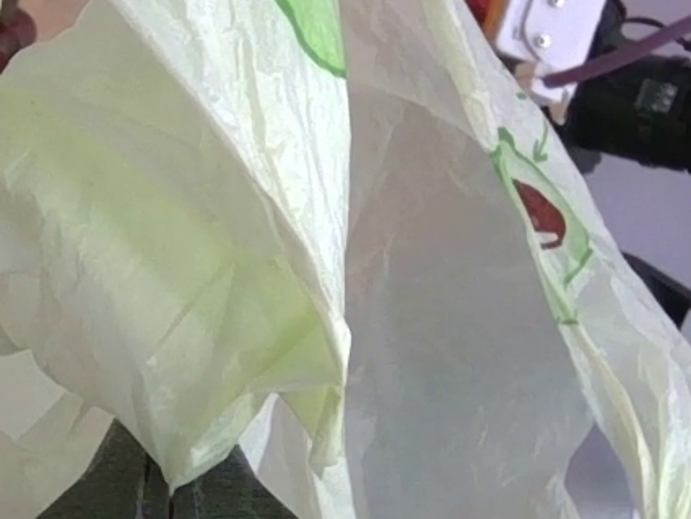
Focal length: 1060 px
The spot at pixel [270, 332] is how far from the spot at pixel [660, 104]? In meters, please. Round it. ~0.47 m
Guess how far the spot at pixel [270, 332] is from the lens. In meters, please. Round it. Roughly 0.12 m from the viewpoint.
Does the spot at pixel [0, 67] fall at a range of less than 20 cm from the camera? yes
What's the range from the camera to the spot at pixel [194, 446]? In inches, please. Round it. About 4 in.
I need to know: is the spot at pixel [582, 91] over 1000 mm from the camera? no
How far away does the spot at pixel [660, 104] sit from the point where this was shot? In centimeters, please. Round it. It's roughly 55 cm from the lens.
